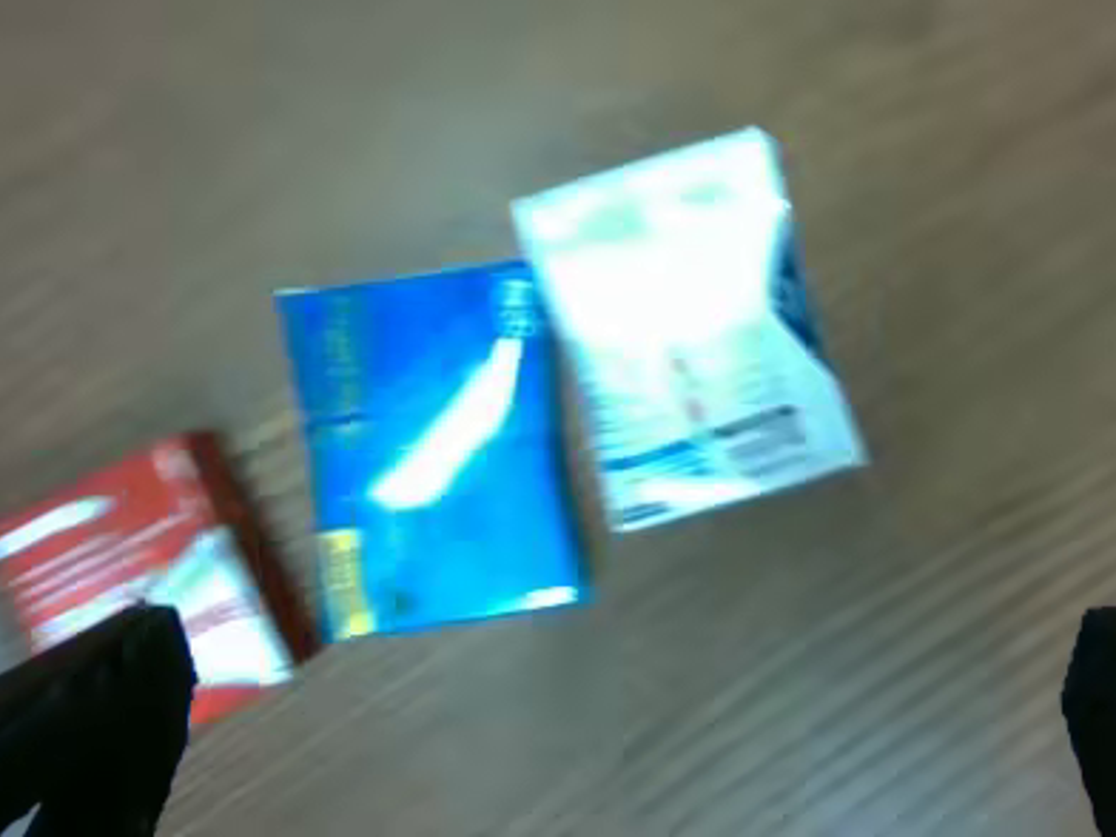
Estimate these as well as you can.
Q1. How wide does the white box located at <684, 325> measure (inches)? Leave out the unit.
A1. 3.0

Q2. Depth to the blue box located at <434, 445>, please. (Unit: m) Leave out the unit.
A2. 0.298

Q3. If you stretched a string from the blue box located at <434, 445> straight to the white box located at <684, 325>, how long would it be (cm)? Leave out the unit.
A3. 8.9

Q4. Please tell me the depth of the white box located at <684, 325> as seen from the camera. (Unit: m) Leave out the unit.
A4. 0.289

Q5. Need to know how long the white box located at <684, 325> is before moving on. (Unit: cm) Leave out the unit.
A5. 11.2

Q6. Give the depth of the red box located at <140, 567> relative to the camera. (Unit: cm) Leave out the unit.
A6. 29.7

